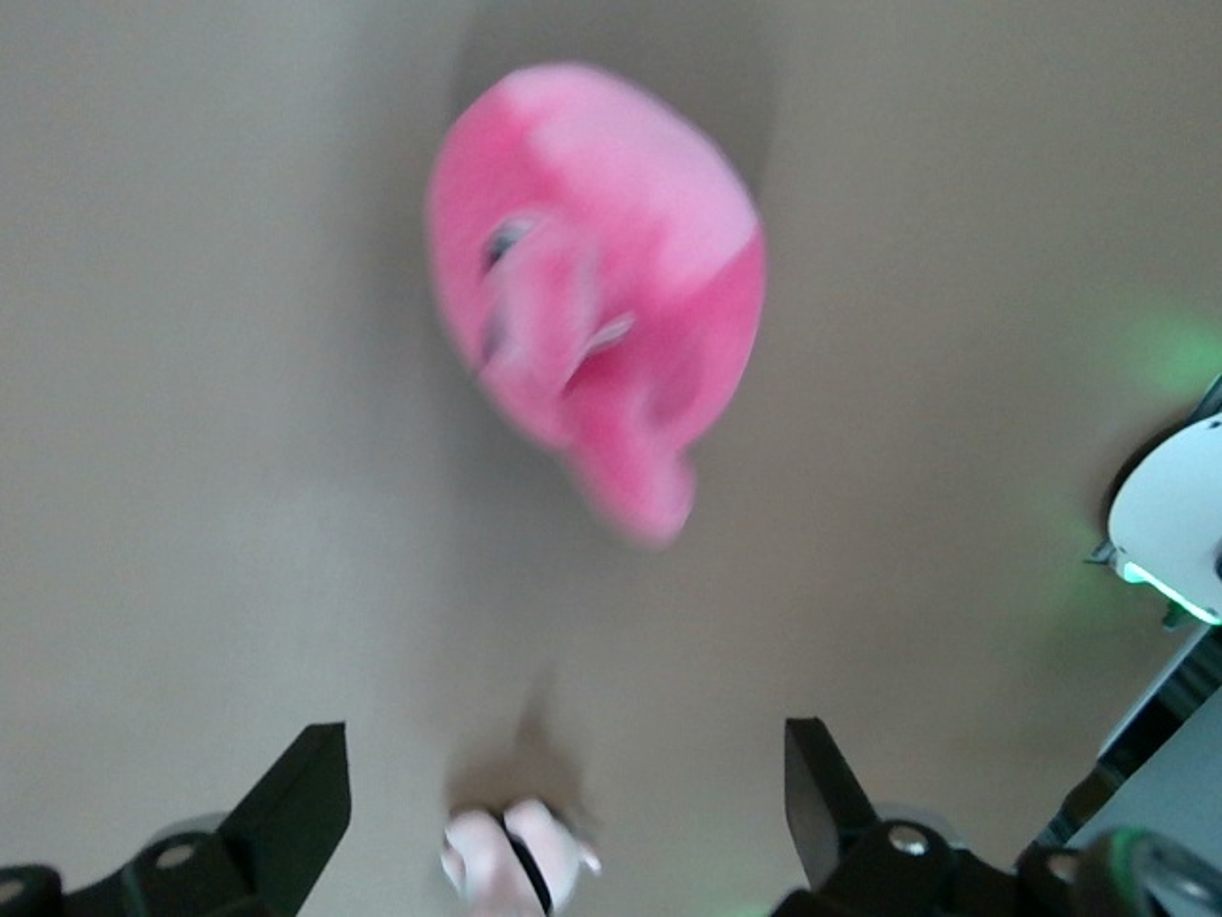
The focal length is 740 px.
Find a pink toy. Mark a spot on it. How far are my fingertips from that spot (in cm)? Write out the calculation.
Where the fingertips would meet: pixel (566, 730), depth ≈ 16.4 cm
Pink toy: pixel (596, 230), depth ≈ 27.6 cm
Forward = object depth - fingertip depth = 27.6 - 16.4 = 11.2 cm
Right of the fingertips ≈ 0.4 cm
Down from the fingertips ≈ -14.6 cm
Total distance = sqrt(forward^2 + right^2 + down^2) = sqrt(11.2^2 + 0.4^2 + (-14.6)^2) = 18.4 cm
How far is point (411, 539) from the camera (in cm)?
49.3
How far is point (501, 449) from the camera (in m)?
0.472
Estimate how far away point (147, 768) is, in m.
0.549
